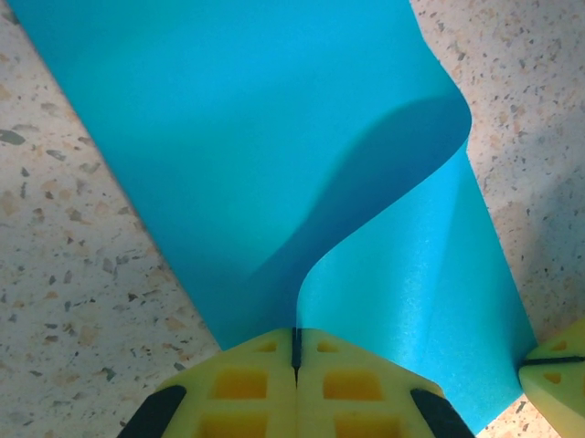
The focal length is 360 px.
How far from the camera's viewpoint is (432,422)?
5.3 centimetres

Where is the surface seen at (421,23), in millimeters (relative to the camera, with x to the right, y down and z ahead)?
(40, -61, 110)

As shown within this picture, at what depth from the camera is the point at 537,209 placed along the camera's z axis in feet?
0.429

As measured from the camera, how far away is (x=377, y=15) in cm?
10.4

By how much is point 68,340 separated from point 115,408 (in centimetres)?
2.2

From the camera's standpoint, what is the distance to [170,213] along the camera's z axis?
0.296 ft

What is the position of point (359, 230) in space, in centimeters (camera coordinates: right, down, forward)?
(1.9, 0.3, 10.3)

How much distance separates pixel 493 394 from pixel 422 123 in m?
0.102

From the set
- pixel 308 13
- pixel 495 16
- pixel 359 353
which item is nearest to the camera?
pixel 359 353

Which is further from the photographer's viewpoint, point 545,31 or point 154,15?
point 545,31

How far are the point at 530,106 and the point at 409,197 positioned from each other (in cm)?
6.4

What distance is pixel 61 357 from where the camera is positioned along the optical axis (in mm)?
86

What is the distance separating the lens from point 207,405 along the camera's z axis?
0.058 meters

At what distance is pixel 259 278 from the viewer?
0.098 m

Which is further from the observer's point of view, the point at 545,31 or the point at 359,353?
the point at 545,31

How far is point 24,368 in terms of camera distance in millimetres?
84

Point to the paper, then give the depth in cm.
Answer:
(275, 137), 9.7 cm

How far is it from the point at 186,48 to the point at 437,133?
0.076m
